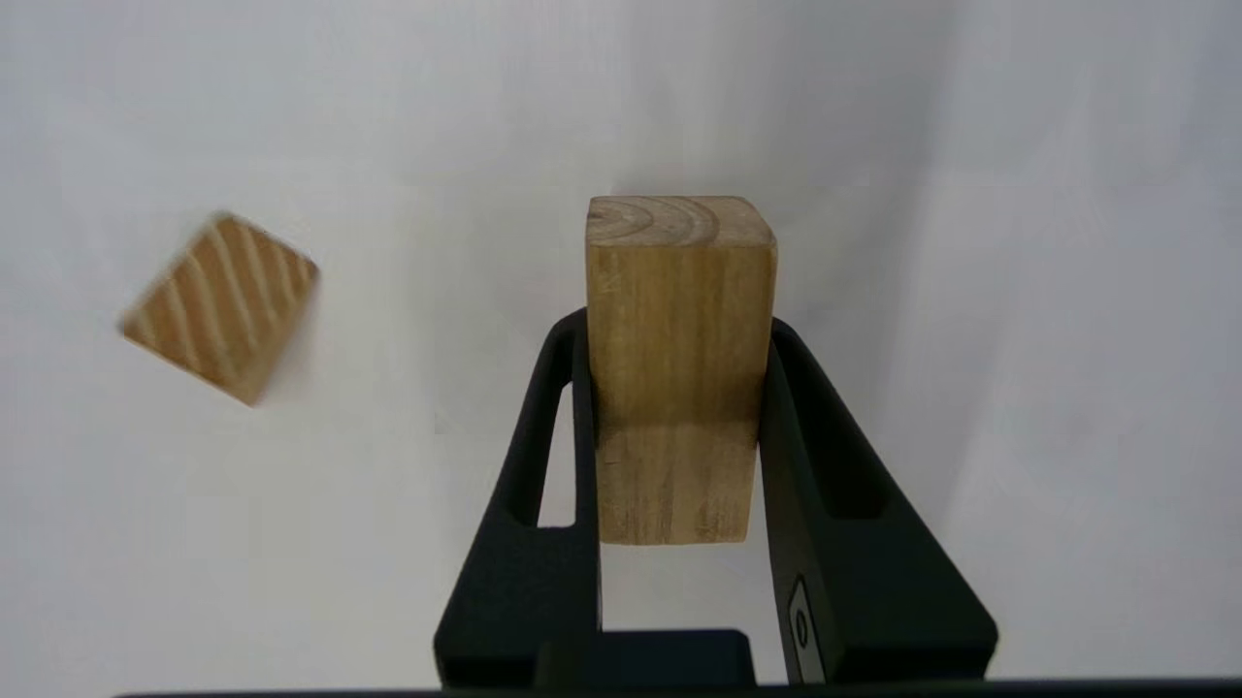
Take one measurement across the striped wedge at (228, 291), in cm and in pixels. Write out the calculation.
Physical size ~ 3.6 cm
Edges: (185, 370), (262, 230)
Apparent size = sqrt((262 - 185)**2 + (370 - 230)**2) = 160 px
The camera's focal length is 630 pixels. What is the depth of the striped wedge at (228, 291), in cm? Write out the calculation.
Distance from the camera = focal length * physical size / apparent size = 630 * 3.6 / 160 = 14.2 cm
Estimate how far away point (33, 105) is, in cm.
13.6
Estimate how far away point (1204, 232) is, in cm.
13.5
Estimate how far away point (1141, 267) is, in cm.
13.9
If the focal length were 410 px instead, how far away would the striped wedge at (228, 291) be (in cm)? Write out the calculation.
Distance from the camera = focal length * physical size / apparent size = 410 * 3.6 / 160 = 9.2 cm
